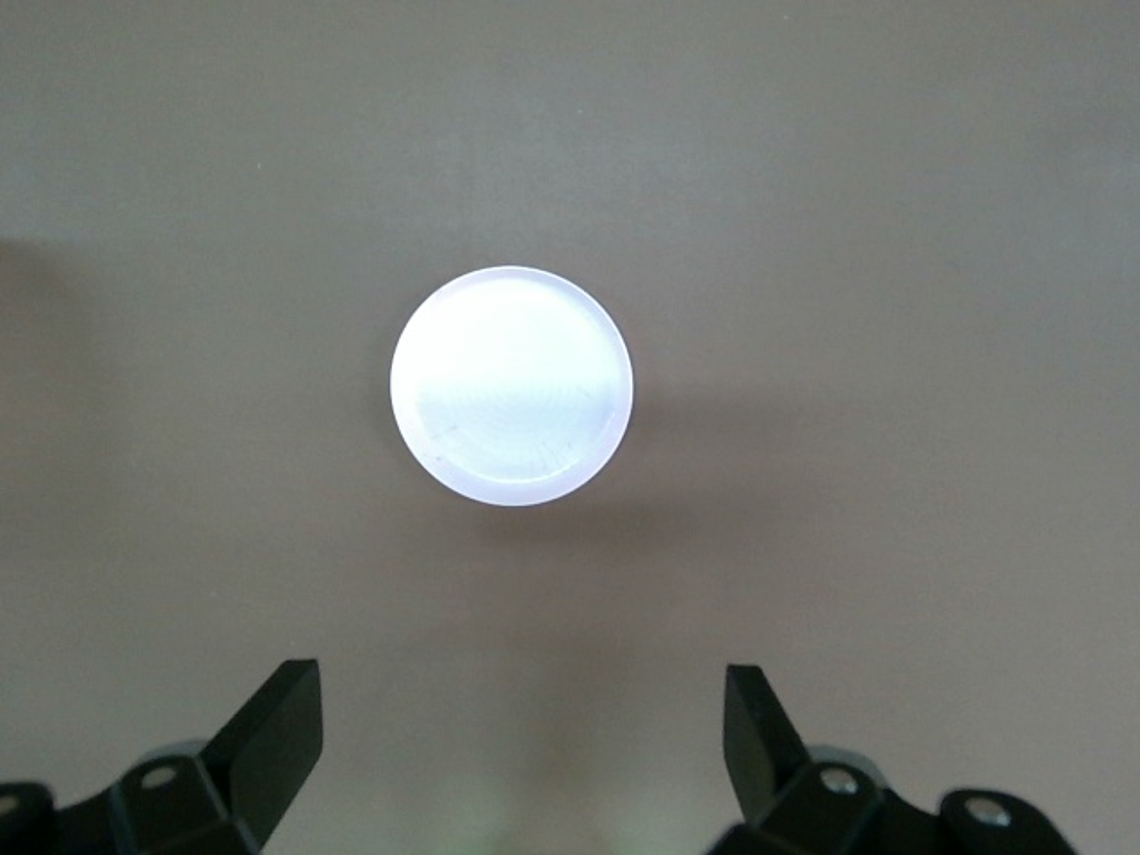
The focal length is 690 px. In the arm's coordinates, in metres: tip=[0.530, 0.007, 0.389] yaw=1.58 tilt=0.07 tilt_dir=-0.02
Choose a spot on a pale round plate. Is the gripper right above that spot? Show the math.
Pale round plate: pixel (512, 373)
Spot straight below the gripper: (556, 414)
Gap right in the image: about -0.034 m
Gap up in the image: about 0.032 m
Image right, in the arm's axes = (cos(yaw), sin(yaw)) = (cos(1.58), sin(1.58)) = (-0.009, 1.000)
Image up, in the arm's axes = (-sin(yaw), cos(yaw)) = (-1.000, -0.009)
Move = gap right * image right + gap up * image up = -0.034 * (-0.009, 1.000) + 0.032 * (-1.000, -0.009) = (-0.032, -0.034) m
Goal = tip + move = (0.530, 0.007) + (-0.032, -0.034) = (0.498, -0.027) m
Distance to move = sqrt((-0.032)^2 + (-0.034)^2) = 0.047 m
Lined up (within 0.02 m)? 0.047 >= 0.02, so no
